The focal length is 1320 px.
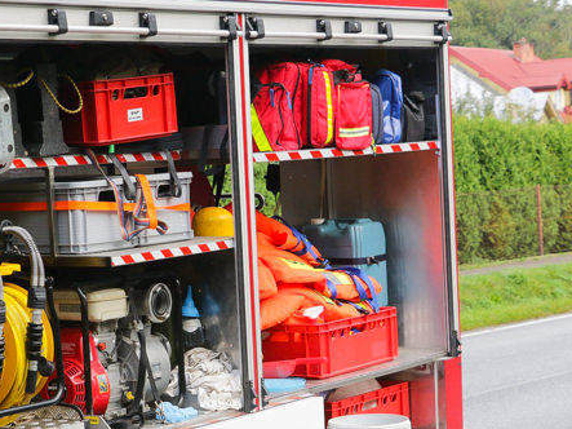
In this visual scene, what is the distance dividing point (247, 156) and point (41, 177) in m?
0.88

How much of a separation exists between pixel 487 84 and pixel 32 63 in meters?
72.3

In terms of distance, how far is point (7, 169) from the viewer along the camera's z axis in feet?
15.9

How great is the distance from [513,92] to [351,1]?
206 feet

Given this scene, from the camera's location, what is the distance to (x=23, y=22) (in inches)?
180

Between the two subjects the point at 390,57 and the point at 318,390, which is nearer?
the point at 318,390

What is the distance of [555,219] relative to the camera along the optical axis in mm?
28737

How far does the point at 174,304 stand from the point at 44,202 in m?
0.79

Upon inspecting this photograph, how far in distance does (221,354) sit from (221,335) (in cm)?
9

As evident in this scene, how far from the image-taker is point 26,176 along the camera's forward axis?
18.1 ft

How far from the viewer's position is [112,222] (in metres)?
5.41

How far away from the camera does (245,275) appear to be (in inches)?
223

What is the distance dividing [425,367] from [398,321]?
443mm

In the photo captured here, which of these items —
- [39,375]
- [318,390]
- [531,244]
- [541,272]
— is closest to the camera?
[39,375]

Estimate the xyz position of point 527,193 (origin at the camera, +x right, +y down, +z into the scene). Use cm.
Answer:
(493, -43, 2748)

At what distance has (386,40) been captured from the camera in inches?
259

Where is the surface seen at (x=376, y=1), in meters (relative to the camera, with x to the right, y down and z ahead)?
(0.44, -1.03, 6.52)

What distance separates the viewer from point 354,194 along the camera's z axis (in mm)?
7731

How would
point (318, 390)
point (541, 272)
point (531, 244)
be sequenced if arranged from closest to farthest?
point (318, 390) < point (541, 272) < point (531, 244)

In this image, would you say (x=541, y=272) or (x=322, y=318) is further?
(x=541, y=272)

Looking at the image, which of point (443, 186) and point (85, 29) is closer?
point (85, 29)

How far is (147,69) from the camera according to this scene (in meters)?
5.87

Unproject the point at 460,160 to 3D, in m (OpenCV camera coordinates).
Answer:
(3.47, -1.06, 26.74)
